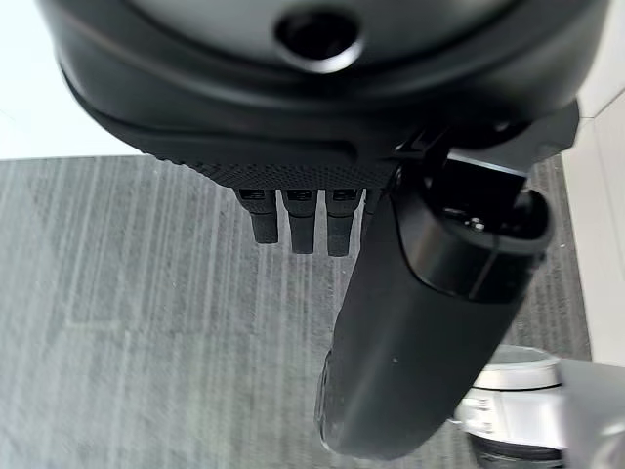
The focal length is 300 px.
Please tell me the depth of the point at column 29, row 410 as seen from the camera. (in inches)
Roughly 21.5 in
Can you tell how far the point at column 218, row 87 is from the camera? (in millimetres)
Roughly 44 mm
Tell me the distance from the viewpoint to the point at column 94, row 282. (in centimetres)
Roughly 60.3 cm
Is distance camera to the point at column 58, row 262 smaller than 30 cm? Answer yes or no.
No
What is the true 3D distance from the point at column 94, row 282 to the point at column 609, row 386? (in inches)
Roughly 30.4 in
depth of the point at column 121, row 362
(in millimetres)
Roughly 559 mm
